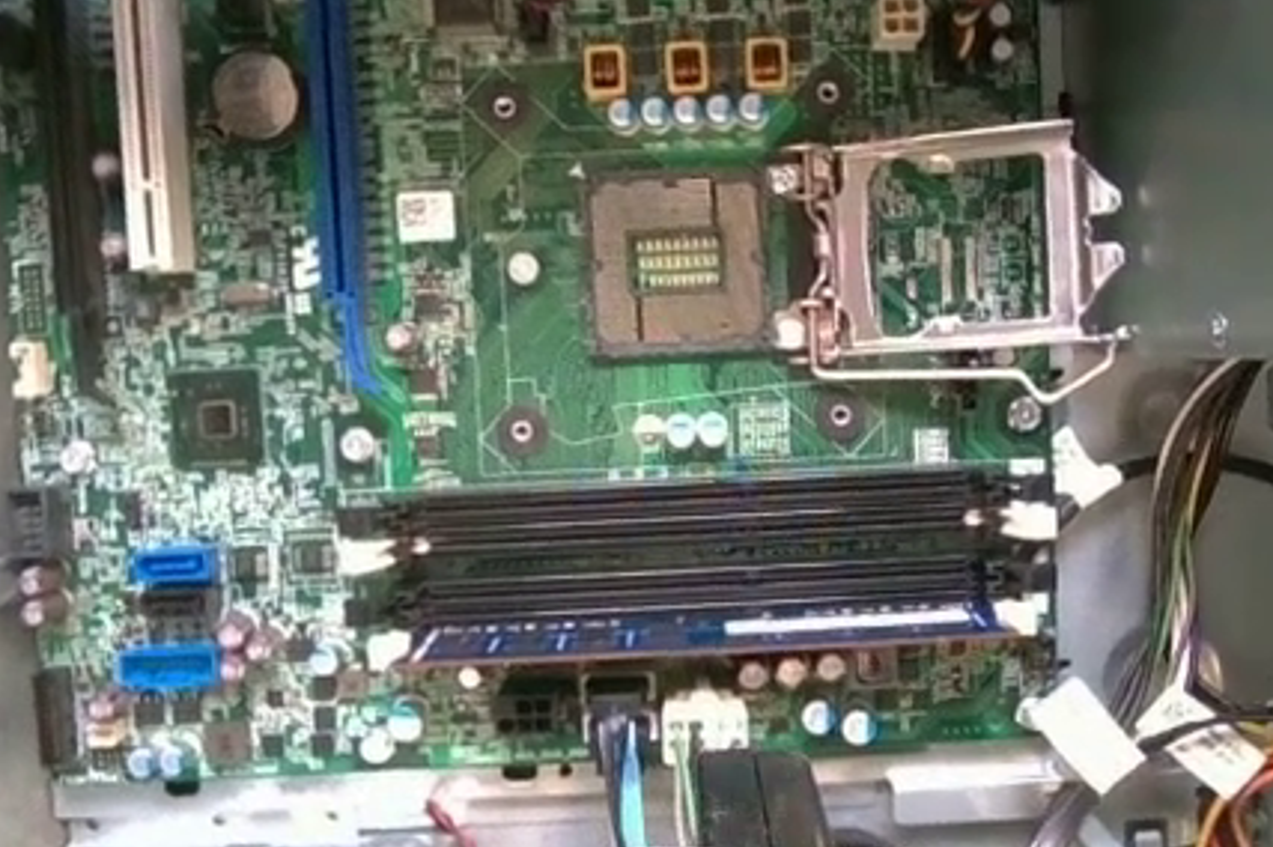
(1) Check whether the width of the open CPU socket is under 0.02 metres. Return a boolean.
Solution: false
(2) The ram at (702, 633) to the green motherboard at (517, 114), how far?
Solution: Around 0.127 metres.
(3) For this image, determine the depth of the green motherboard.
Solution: Close to 0.274 metres.
